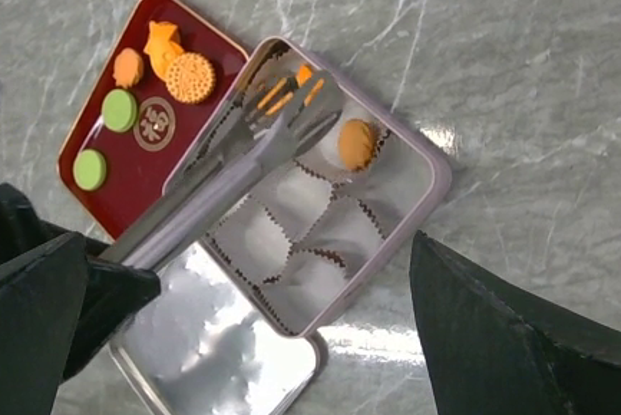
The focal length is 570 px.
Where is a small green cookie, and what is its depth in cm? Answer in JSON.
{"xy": [118, 109], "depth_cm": 59.6}
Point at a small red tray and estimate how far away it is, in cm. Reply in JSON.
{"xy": [141, 155], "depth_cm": 59.0}
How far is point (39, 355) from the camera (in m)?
0.119
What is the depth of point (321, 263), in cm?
45.9
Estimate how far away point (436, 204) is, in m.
0.429
